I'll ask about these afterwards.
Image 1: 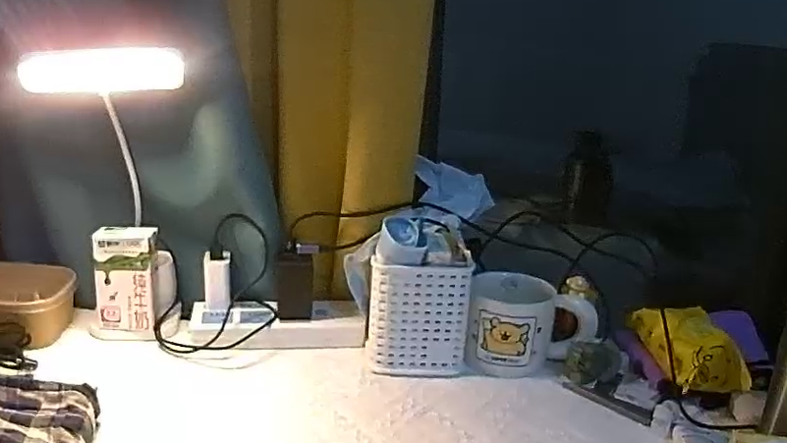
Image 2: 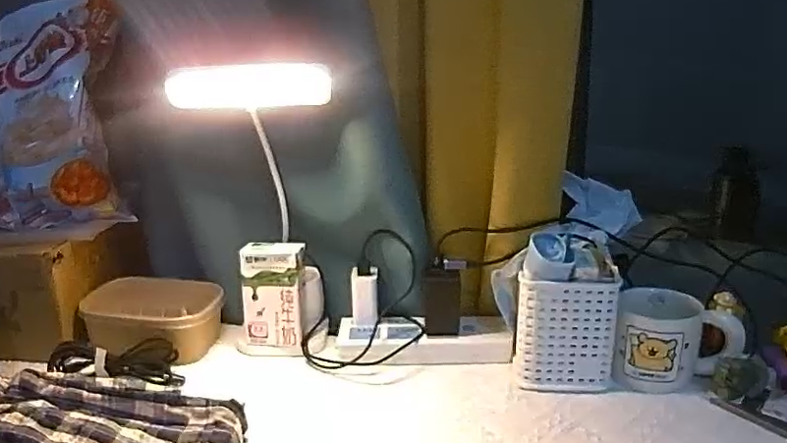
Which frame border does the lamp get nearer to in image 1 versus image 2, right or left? left
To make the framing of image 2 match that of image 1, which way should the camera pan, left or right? right
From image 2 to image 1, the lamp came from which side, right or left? right
